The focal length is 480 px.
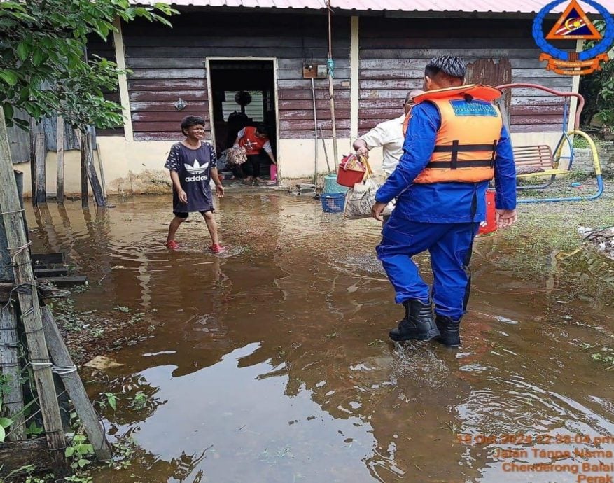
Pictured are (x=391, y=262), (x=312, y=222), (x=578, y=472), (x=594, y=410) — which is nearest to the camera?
(x=578, y=472)

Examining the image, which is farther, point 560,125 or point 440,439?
point 560,125

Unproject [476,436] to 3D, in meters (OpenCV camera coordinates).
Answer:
(0.82, 0.94, 2.30)

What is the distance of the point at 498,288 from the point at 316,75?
21.9ft

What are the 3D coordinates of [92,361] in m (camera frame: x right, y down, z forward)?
(-1.35, 0.76, 3.01)

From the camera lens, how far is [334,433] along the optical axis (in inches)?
92.4

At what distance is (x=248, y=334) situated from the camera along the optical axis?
135 inches

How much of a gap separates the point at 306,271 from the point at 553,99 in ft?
28.0

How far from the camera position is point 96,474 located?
81.7 inches

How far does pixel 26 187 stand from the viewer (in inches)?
354

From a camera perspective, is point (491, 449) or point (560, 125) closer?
point (491, 449)

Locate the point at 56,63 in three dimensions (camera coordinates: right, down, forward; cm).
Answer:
(-145, -103, 276)

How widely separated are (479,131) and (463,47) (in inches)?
325

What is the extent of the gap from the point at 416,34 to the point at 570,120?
3950 mm

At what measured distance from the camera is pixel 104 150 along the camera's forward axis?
9375 millimetres

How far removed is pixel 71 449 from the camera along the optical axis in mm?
2061

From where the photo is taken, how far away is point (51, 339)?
2.12 metres

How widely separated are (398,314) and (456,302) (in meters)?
0.69

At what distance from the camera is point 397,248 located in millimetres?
3139

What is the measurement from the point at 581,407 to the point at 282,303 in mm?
2247

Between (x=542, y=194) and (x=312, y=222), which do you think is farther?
(x=542, y=194)

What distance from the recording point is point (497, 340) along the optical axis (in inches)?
128

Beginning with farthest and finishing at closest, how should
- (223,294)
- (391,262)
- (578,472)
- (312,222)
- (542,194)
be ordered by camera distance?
(542,194)
(312,222)
(223,294)
(391,262)
(578,472)
